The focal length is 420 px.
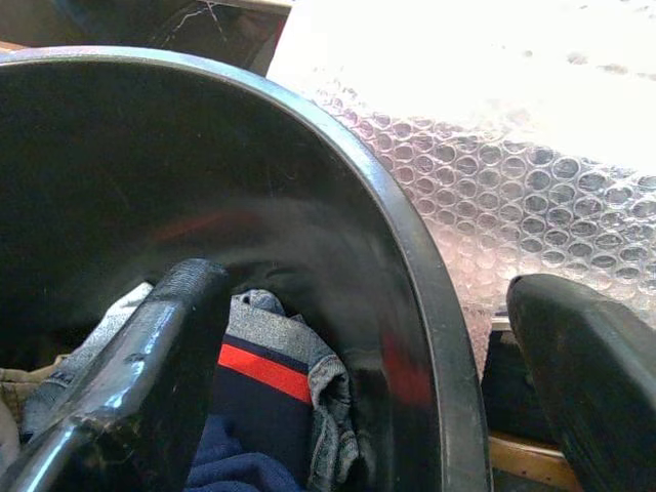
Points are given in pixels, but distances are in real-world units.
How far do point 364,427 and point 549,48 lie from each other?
196 mm

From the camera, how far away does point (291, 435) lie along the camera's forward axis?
22.5cm

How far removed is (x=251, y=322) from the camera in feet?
0.870

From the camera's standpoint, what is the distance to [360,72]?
0.547 ft

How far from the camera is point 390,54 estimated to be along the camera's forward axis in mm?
155

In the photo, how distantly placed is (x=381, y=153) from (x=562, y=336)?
10.8 centimetres

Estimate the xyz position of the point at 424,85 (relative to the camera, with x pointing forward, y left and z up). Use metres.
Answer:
(0.153, -0.034, 0.058)

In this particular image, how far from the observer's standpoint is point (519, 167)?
0.144 metres

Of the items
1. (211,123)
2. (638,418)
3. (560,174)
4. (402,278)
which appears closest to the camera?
(638,418)

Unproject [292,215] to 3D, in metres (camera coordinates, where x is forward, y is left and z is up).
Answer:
(0.200, 0.019, 0.013)

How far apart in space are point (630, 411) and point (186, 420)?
0.070m

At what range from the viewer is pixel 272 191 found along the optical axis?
0.637ft

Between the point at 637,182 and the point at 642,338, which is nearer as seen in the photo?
the point at 642,338

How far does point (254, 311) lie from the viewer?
0.267 meters

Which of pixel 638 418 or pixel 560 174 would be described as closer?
pixel 638 418

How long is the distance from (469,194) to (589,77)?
53mm

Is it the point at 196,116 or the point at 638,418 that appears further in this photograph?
the point at 196,116

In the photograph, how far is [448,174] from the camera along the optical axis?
0.159 metres

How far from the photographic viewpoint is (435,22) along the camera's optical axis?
138 mm

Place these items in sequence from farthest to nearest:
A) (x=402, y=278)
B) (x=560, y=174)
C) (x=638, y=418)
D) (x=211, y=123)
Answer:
(x=211, y=123), (x=560, y=174), (x=402, y=278), (x=638, y=418)

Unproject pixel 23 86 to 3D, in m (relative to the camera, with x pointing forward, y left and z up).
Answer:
(0.166, 0.125, 0.063)

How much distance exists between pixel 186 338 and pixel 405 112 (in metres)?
0.125

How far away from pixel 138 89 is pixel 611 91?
0.175 m
